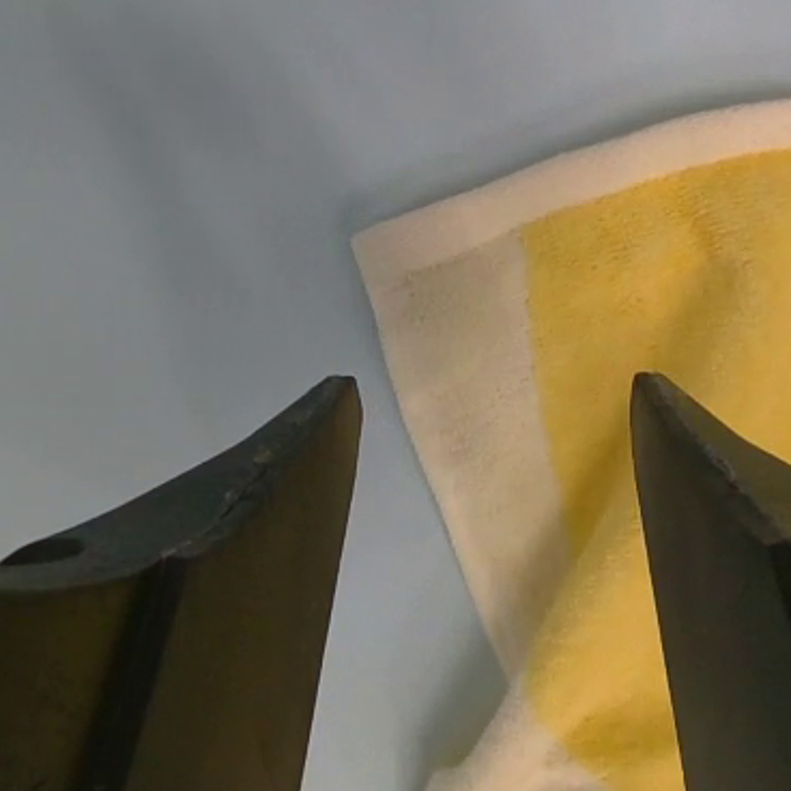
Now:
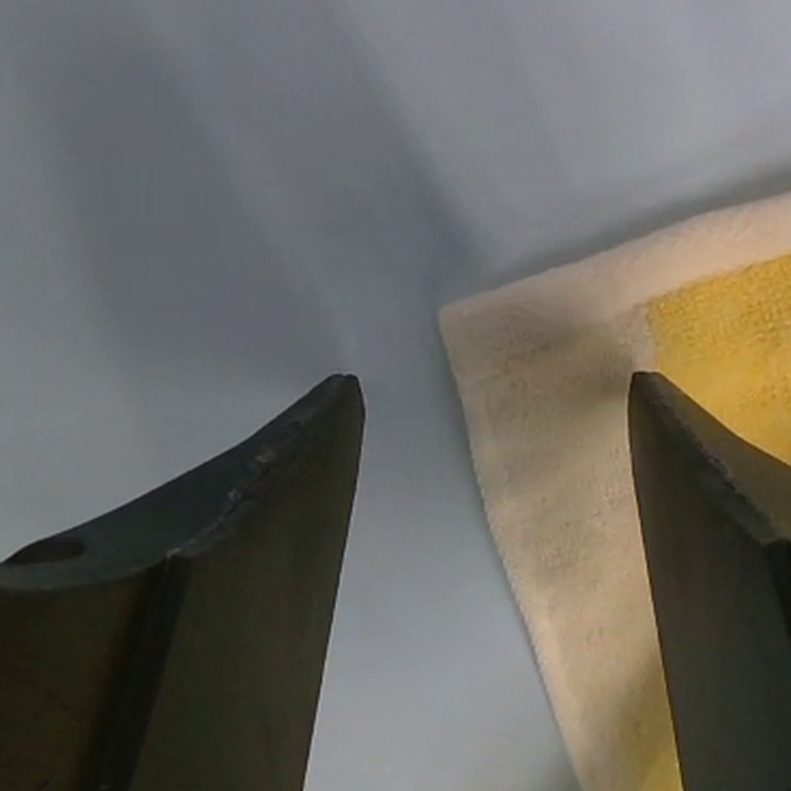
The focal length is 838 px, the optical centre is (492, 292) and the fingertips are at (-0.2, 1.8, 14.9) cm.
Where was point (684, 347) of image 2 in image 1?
[550, 263]
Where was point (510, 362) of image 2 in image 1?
[409, 276]
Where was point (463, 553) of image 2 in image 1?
[376, 435]
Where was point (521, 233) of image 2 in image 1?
[407, 165]
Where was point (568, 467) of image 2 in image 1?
[463, 366]
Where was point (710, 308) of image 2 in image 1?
[571, 231]
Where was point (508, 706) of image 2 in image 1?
[426, 575]
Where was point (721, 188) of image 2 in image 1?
[568, 130]
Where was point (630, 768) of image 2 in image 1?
[530, 625]
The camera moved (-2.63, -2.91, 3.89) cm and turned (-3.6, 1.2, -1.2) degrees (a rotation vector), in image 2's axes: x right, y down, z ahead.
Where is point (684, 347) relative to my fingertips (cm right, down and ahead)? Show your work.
Same point in image 1: (550, 263)
Lens distortion: small
Corrected for the turn = (550, 263) rotated by (3.6, -1.2, 1.2) degrees = (534, 211)
Parallax in x = 534 - 684 = -150 px
Pixels from centre = 534 - 492 = 42 px
Depth = (focal length * move right - pixels from centre * move ahead) / parallax = (838 * (-2.63) - 42 * 3.89) / (-150) = (-2203.94 - 163.38) / (-150) = -2367.32 / (-150) = 15.8 cm
Right of the camera = (x - centre x) * depth / focal length = (684 - 492) * 15.8 / 838 = 3.6 cm
Down from the camera = (y - centre y) * depth / focal length = (347 - 292) * 15.8 / 838 = 1.0 cm
From the fingertips = (right, down, depth) - fingertips = (3.6, 1.0, 15.8) - (-0.2, 1.8, 14.9) = (3.8, -0.8, 0.9) cm
Is that point where the fingertips would close? maybe
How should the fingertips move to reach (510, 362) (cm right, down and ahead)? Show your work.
Same point in image 1: (409, 276)
Lens distortion: small
Corrected for the turn = (409, 276) rotated by (3.6, -1.2, 1.2) degrees = (392, 221)
Parallax in y = 221 - 362 = -141 px
Pixels from centre = 221 - 292 = -71 px
Depth = (focal length * move down - pixels from centre * move ahead) / parallax = (838 * (-2.91) - (-71) * 3.89) / (-141) = (-2438.58 - (-276.19)) / (-141) = -2162.39 / (-141) = 15.3 cm
Right of the camera = (x - centre x) * depth / focal length = (510 - 492) * 15.3 / 838 = 0.3 cm
Down from the camera = (y - centre y) * depth / focal length = (362 - 292) * 15.3 / 838 = 1.3 cm
From the fingertips = (right, down, depth) - fingertips = (0.3, 1.3, 15.3) - (-0.2, 1.8, 14.9) = (0.5, -0.5, 0.4) cm
Is that point where the fingertips would close? maybe
